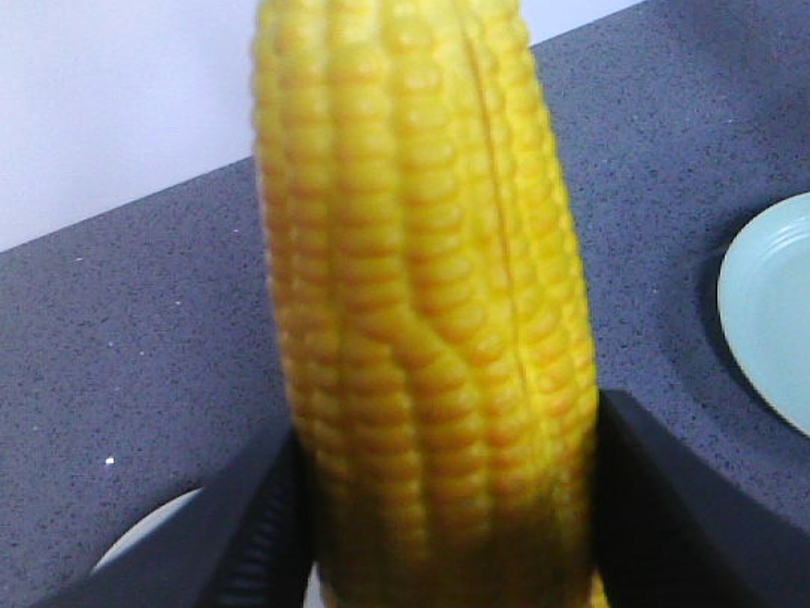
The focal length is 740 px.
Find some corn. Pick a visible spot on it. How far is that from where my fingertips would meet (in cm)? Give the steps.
Where the fingertips would meet: at (452, 446), depth ~ 12.0 cm
Corn: at (428, 290), depth ~ 8.7 cm
Ahead = object depth - fingertip depth = 8.7 - 12.0 = -3.3 cm
Right of the fingertips ~ -0.3 cm
Down from the fingertips ~ -2.7 cm
Total distance = sqrt(ahead**2 + right**2 + down**2) = sqrt((-3.3)**2 + (-0.3)**2 + (-2.7)**2) = 4.3 cm
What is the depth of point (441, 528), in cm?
9.3
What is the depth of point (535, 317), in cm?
9.4
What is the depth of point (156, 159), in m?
0.544
